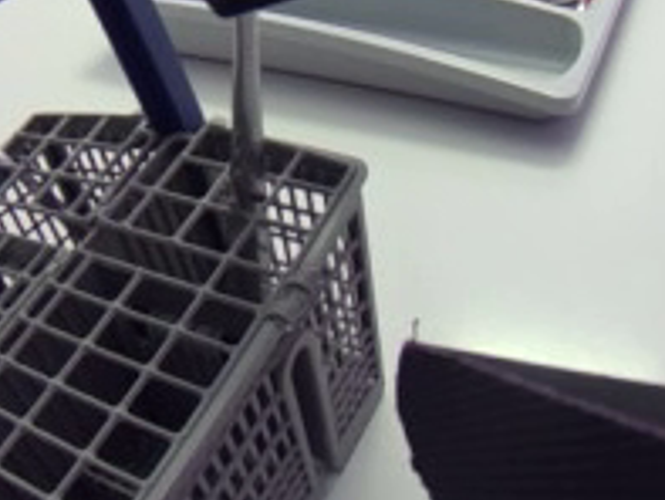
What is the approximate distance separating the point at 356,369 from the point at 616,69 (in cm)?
28.9

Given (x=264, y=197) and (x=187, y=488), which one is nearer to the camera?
(x=187, y=488)

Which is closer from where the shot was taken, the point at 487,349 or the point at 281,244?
the point at 281,244

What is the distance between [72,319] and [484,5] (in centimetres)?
35.2

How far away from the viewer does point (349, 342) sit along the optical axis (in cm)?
26.3

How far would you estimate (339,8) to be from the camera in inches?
20.61

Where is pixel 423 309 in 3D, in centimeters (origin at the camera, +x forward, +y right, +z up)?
(35.0, 4.2, -2.7)

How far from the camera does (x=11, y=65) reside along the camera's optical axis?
586mm

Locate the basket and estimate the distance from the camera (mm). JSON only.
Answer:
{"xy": [129, 423], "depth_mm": 182}

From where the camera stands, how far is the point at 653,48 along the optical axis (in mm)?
461

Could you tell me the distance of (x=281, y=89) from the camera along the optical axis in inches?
19.36

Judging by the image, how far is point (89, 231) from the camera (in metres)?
0.23

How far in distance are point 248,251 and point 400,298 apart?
0.15 meters

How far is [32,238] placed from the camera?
0.779 ft

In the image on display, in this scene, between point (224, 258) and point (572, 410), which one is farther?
point (224, 258)

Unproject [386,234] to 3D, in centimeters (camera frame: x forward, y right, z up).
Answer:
(38.7, 2.7, 0.7)

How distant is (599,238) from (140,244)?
0.763ft

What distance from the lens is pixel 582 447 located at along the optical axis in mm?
70
